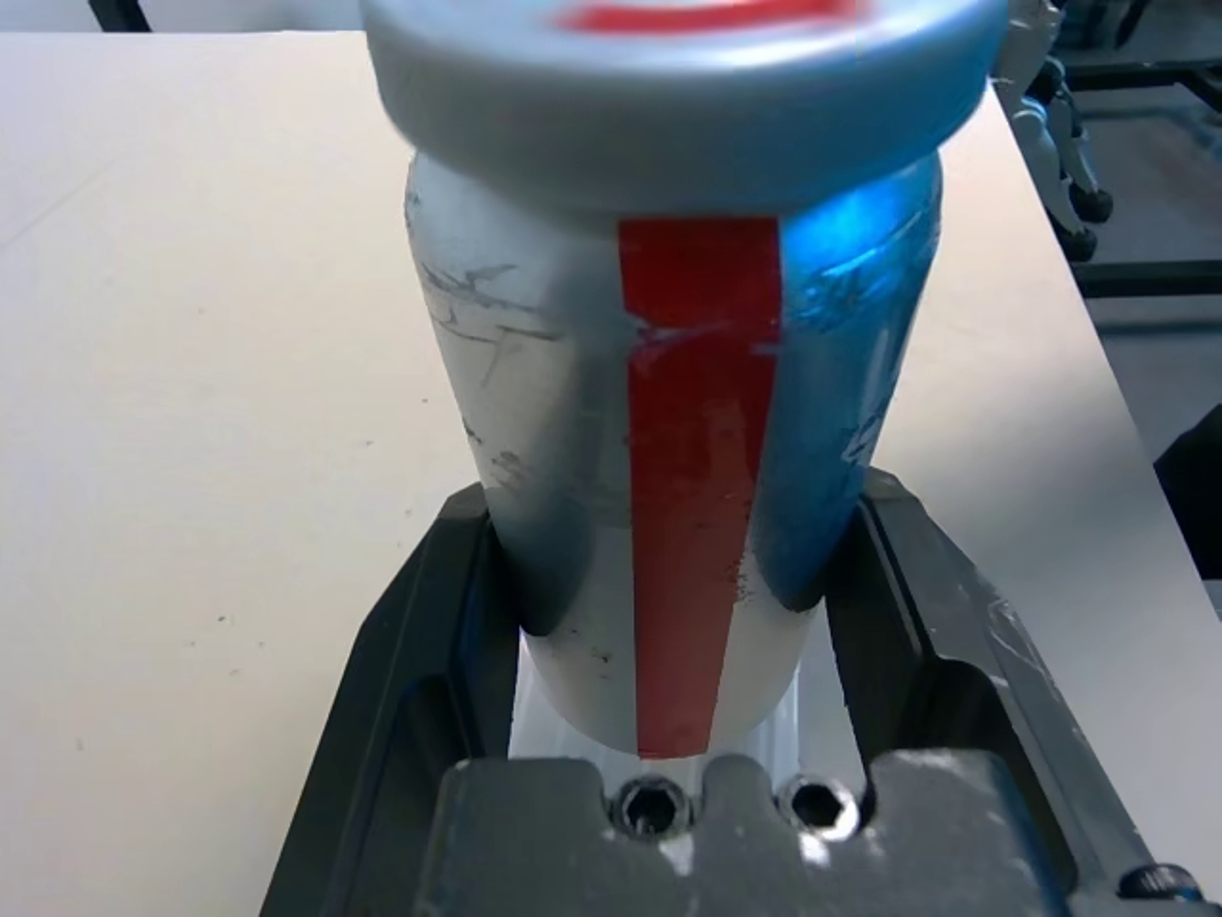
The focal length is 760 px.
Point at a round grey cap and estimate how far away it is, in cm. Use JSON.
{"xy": [631, 106], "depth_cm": 5.8}
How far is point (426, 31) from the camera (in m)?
0.062
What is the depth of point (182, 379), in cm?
32.2
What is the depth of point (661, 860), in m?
0.062
